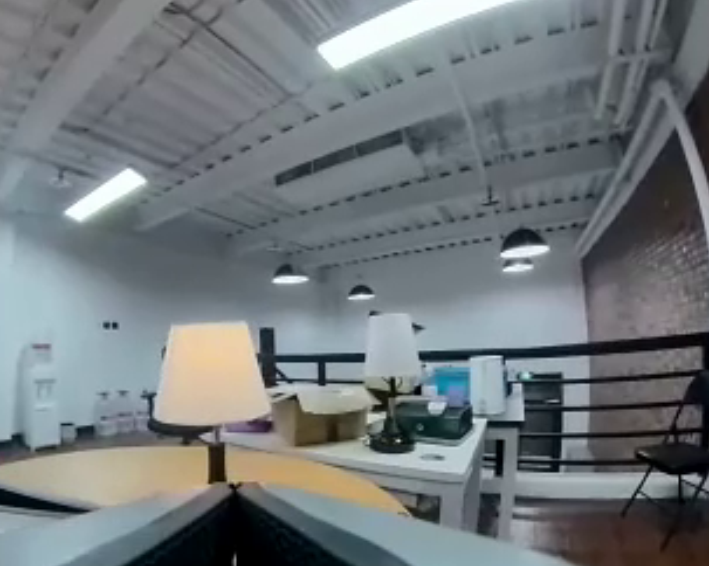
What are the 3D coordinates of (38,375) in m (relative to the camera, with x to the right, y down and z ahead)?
(-3.054, 0.914, 2.463)

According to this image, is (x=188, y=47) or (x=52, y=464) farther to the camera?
(x=188, y=47)

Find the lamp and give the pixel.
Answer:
(211, 377)

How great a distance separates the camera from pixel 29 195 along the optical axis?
2.707 meters

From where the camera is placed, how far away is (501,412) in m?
1.400

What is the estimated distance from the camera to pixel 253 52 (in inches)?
82.34

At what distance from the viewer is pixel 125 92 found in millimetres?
2088

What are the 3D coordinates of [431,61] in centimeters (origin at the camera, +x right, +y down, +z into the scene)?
(64.0, -159.5, 248.1)

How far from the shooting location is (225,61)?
2113 mm

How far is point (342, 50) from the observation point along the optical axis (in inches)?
60.48

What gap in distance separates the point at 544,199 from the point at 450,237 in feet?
4.570

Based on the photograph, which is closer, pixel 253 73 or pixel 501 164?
pixel 253 73

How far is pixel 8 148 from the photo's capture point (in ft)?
6.594

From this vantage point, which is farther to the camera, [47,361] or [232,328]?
[47,361]

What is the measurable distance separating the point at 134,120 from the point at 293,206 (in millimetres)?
2674

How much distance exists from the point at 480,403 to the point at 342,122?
2.367 meters

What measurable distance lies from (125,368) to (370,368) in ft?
13.382

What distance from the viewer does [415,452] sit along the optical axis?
0.936 m
